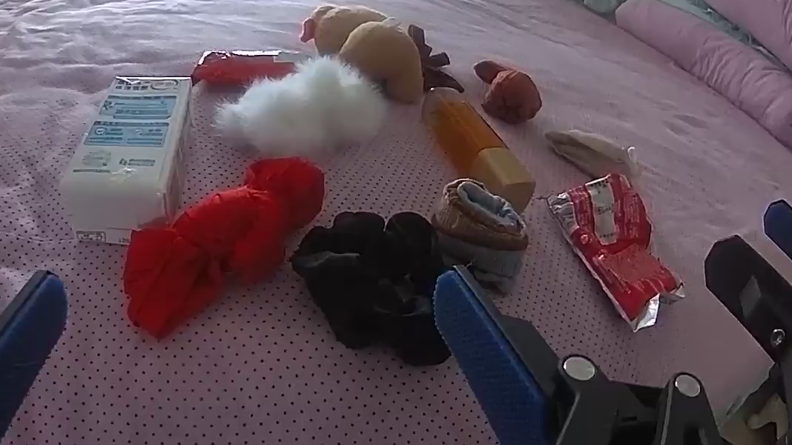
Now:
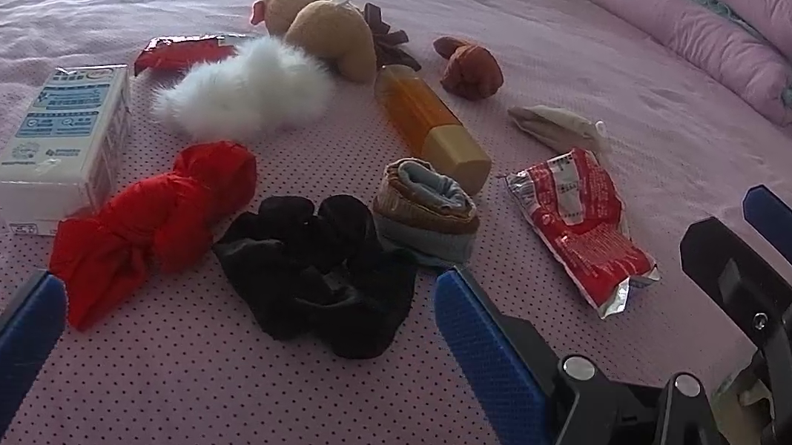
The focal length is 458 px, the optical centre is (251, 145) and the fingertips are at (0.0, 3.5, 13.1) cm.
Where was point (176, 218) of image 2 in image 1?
[256, 230]
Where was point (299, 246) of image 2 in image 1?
[372, 260]
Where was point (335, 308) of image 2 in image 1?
[410, 317]
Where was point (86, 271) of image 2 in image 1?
[166, 279]
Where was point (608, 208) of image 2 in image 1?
[639, 229]
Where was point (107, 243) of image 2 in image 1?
[187, 253]
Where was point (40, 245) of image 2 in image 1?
[107, 253]
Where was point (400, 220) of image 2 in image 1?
[459, 237]
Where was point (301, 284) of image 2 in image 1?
[377, 295]
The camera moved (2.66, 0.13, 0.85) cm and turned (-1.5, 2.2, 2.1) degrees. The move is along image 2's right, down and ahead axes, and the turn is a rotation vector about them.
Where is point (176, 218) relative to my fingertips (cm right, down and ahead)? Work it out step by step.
Same point in image 1: (256, 230)
Lens distortion: small
With the camera's turn undone = (256, 230) rotated by (1.5, -2.2, -2.1) degrees = (241, 218)
Disparity in x = 241 − 176 = 65 px
Pixels from centre = 241 − 251 = -10 px
Depth = (focal length × move right − pixels from centre × move ahead) / disparity = (458 × 2.66 − (-10) × 0.85) / 65 = (1218.28 − (-8.5)) / 65 = 1226.78 / 65 = 18.9 cm
Right of the camera = (x − centre x) × depth / focal length = (176 − 251) × 18.9 / 458 = -3.1 cm
Down from the camera = (y − centre y) × depth / focal length = (218 − 145) × 18.9 / 458 = 3.0 cm
Offset = (right, down, depth) − fingertips = (-3.1, 3.0, 18.9) − (0.0, 3.5, 13.1) = (-3.1, -0.5, 5.8) cm
Between the fingers? no
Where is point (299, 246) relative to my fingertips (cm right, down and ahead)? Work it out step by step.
Same point in image 1: (372, 260)
Lens distortion: too large to triangulate
Estimated depth ≈ 18.0 cm
Right of the camera = (x − centre x) × depth / focal length = (299 − 251) × 18.0 / 458 = 1.9 cm
Down from the camera = (y − centre y) × depth / focal length = (246 − 145) × 18.0 / 458 = 4.0 cm
Offset = (right, down, depth) − fingertips = (1.9, 4.0, 18.0) − (0.0, 3.5, 13.1) = (1.9, 0.5, 4.9) cm
Between the fingers? no
